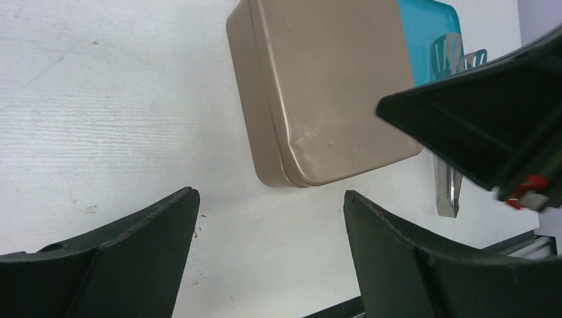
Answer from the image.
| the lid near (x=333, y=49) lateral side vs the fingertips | Right. |
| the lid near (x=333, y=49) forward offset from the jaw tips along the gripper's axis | 6.5 inches. |
